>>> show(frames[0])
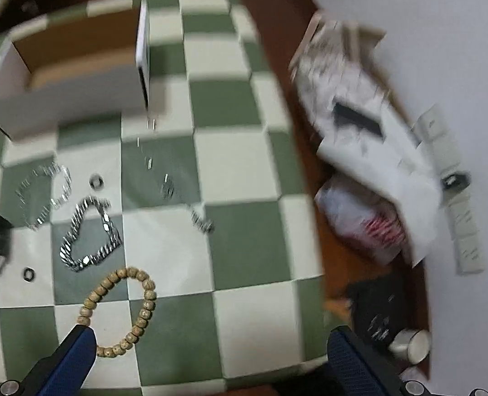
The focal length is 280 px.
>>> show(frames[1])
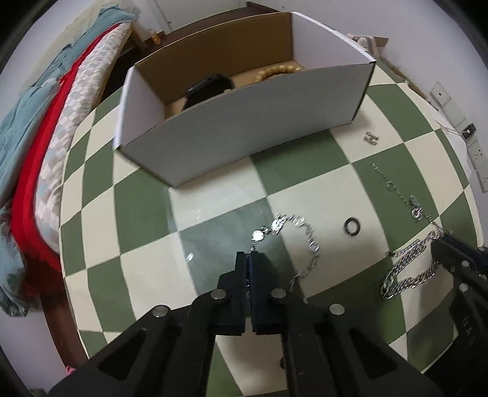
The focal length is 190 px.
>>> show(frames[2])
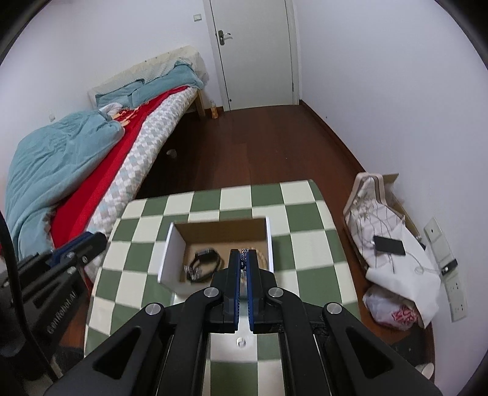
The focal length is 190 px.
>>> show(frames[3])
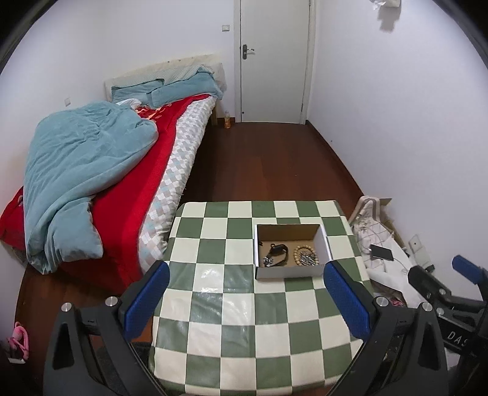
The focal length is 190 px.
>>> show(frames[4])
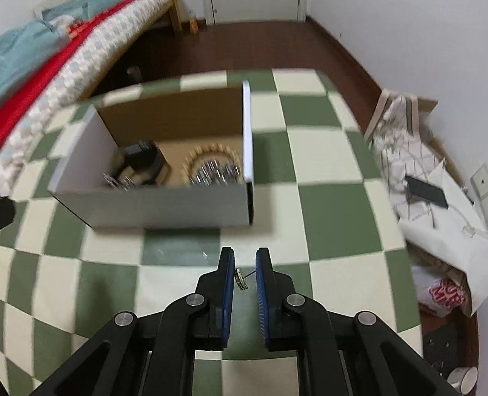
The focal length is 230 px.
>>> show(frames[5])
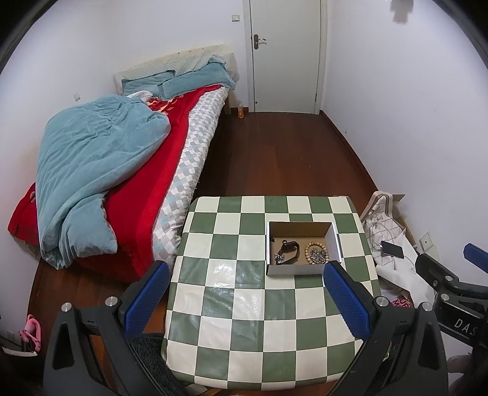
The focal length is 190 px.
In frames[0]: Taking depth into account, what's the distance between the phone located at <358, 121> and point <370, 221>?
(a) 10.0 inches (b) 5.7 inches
(a) 10.0 inches

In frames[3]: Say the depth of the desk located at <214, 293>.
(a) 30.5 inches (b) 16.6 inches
(b) 16.6 inches

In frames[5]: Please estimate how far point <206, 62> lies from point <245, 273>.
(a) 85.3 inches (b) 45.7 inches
(a) 85.3 inches

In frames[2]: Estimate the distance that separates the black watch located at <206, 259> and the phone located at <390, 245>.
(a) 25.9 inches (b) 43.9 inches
(a) 25.9 inches

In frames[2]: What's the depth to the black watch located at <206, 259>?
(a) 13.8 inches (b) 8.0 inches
(a) 13.8 inches

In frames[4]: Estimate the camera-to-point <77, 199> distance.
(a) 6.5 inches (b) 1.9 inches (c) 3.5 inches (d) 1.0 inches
(a) 6.5 inches

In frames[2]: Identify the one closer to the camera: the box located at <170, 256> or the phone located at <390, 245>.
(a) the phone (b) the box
(b) the box

